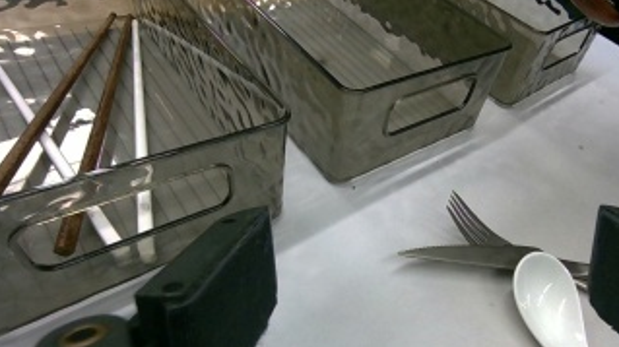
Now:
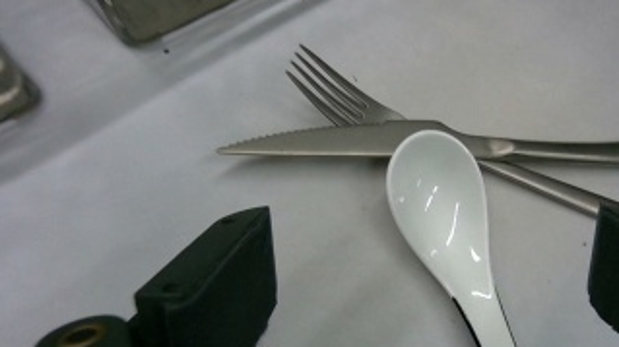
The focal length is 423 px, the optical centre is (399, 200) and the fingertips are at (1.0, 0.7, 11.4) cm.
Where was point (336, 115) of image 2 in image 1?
[471, 238]
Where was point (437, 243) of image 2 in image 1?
[549, 331]
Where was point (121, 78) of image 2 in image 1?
[326, 202]
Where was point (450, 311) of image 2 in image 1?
out of view
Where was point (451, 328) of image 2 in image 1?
out of view
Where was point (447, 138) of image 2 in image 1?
[551, 258]
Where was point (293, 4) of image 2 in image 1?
[431, 164]
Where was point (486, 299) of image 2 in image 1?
out of view
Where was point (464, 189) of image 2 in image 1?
[565, 293]
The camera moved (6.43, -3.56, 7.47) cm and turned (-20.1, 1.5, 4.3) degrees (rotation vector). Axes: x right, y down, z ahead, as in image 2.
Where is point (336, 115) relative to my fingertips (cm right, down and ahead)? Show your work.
Same point in image 1: (471, 238)
Lens distortion: small
Without the rotation = (471, 238) rotated by (20.1, -1.5, -4.3) degrees = (459, 82)
Shift in x = 459 - 336 = 123 px
Pixels from centre = 459 - 399 = 60 px
Depth = (focal length * move right - pixels from centre * move ahead) / shift = (423 * 6.43 - 60 * 7.47) / 123 = (2719.89 - 448.2) / 123 = 2271.69 / 123 = 18.5 cm
Right of the camera = (x - centre x) * depth / focal length = (336 - 399) * 18.5 / 423 = -2.8 cm
Down from the camera = (y - centre y) * depth / focal length = (115 - 200) * 18.5 / 423 = -3.7 cm
Offset = (right, down, depth) - fingertips = (-2.8, -3.7, 18.5) - (1.0, 0.7, 11.4) = (-3.8, -4.4, 7.1) cm
Is that point where the fingertips would close? no
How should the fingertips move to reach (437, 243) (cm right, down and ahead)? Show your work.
Same point in image 1: (549, 331)
Lens distortion: small
Without the rotation = (549, 331) rotated by (20.1, -1.5, -4.3) degrees = (534, 168)
Shift in x = 534 - 437 = 97 px
Pixels from centre = 534 - 399 = 135 px
Depth = (focal length * move right - pixels from centre * move ahead) / shift = (423 * 6.43 - 135 * 7.47) / 97 = (2719.89 - 1008.45) / 97 = 1711.44 / 97 = 17.6 cm
Right of the camera = (x - centre x) * depth / focal length = (437 - 399) * 17.6 / 423 = 1.6 cm
Down from the camera = (y - centre y) * depth / focal length = (243 - 200) * 17.6 / 423 = 1.8 cm
Offset = (right, down, depth) - fingertips = (1.6, 1.8, 17.6) - (1.0, 0.7, 11.4) = (0.6, 1.1, 6.2) cm
Is that point where the fingertips would close? no
